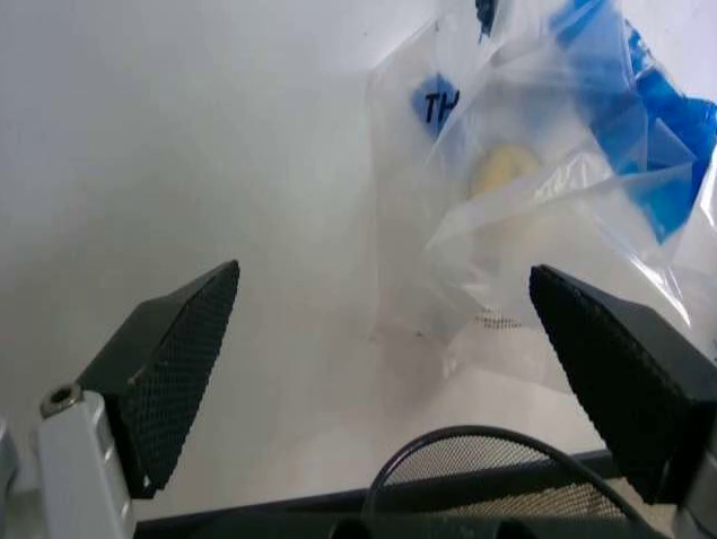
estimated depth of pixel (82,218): 0.416 metres
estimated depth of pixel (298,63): 0.419 metres
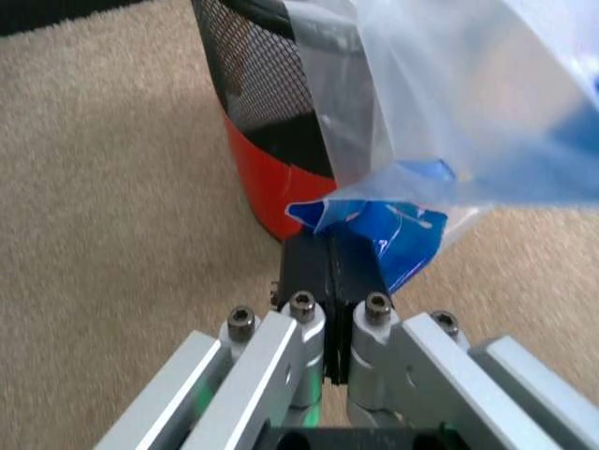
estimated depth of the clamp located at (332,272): 0.108 metres
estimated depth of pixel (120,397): 0.306 metres
